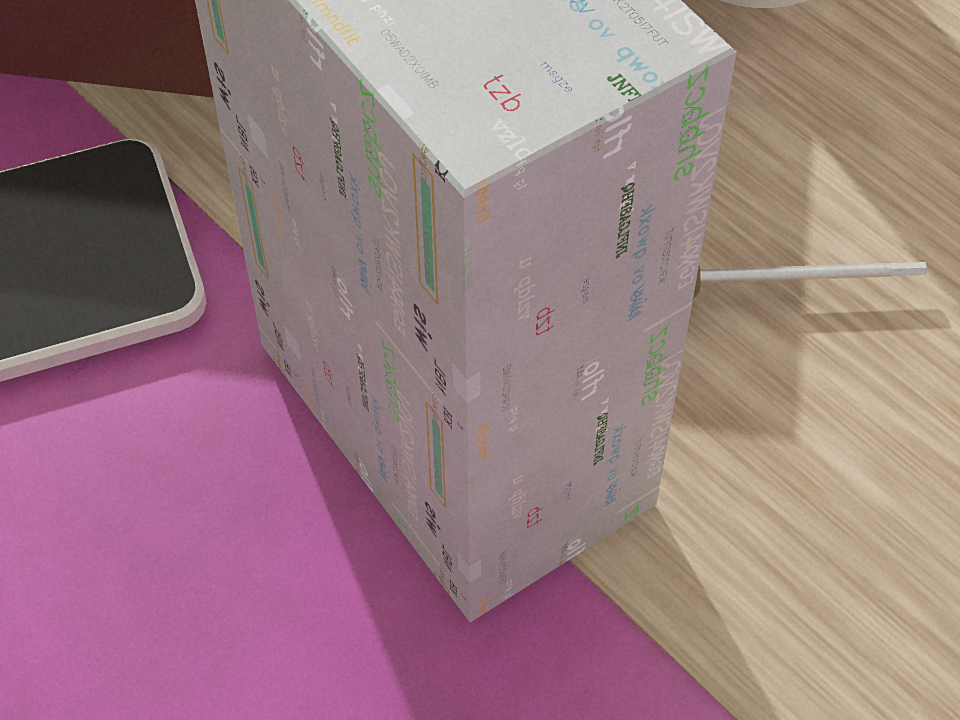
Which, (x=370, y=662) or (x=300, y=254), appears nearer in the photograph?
(x=300, y=254)

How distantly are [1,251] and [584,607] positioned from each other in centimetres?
18.9

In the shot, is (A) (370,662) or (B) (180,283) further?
(B) (180,283)

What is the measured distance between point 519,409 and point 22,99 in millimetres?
238

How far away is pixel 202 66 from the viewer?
1.613 ft

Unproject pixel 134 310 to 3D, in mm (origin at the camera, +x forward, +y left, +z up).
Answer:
(448, 93, 13)

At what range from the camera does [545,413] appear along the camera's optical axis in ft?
1.14

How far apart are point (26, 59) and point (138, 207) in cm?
7.1

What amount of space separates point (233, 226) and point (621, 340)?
0.551 ft

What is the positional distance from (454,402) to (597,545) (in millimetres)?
102

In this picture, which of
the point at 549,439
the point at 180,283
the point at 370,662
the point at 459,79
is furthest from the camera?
the point at 180,283

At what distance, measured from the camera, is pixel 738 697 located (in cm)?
39.5

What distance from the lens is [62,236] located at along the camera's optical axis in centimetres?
46.2

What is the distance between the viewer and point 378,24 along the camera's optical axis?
0.29 meters

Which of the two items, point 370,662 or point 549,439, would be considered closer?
point 549,439

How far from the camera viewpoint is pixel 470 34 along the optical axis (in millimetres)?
291

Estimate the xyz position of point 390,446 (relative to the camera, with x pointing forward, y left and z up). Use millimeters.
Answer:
(388, 21, -20)

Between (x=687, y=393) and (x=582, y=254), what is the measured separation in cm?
14.2

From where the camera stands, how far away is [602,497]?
1.306 feet

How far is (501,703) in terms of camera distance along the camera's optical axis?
395mm

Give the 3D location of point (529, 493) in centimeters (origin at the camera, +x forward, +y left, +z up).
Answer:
(37.1, -1.1, -3.0)

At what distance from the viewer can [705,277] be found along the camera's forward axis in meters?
0.45

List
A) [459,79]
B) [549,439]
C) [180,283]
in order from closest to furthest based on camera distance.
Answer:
[459,79] < [549,439] < [180,283]
